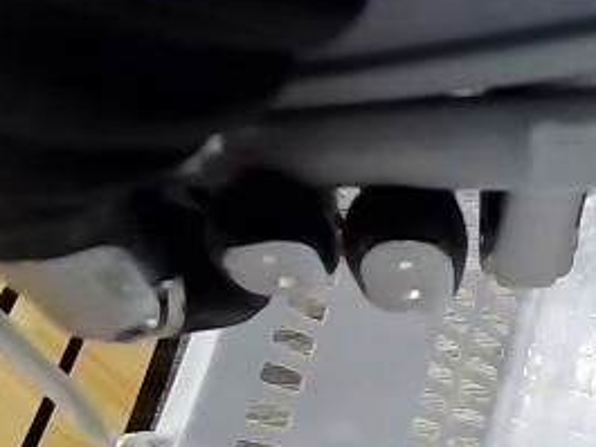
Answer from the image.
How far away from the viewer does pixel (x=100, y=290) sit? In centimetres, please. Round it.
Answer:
9 cm
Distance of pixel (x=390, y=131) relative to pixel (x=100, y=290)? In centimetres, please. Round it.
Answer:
4 cm
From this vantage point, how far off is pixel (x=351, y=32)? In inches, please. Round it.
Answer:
3 in
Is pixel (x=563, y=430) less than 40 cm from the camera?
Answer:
yes
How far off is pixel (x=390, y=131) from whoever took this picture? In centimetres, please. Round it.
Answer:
8 cm
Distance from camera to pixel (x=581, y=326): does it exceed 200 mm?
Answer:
yes
